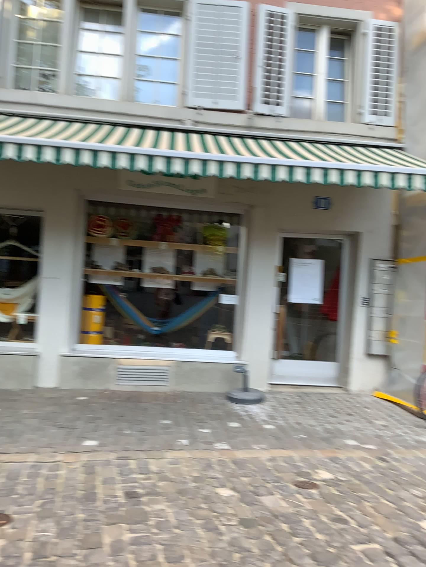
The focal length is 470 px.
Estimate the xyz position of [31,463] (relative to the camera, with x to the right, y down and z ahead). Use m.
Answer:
(-1.36, 1.40, 3.56)

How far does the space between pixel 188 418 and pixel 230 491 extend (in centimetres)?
169

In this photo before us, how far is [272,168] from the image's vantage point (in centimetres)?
460

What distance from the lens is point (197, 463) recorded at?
3641 millimetres

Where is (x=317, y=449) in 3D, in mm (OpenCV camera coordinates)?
(897, 1472, 4039)

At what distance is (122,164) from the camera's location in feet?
14.7

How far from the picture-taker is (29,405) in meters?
4.95

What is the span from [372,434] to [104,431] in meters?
2.51

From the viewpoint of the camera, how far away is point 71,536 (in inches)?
101

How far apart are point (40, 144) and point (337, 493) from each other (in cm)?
385

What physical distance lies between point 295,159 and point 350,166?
0.55 meters

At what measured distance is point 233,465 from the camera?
11.9ft

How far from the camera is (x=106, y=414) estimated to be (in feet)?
15.8

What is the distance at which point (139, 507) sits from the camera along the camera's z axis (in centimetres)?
290

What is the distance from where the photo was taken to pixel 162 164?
4555 mm

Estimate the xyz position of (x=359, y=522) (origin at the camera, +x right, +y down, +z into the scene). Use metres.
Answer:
(0.88, 1.46, 2.82)

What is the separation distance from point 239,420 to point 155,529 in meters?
2.24
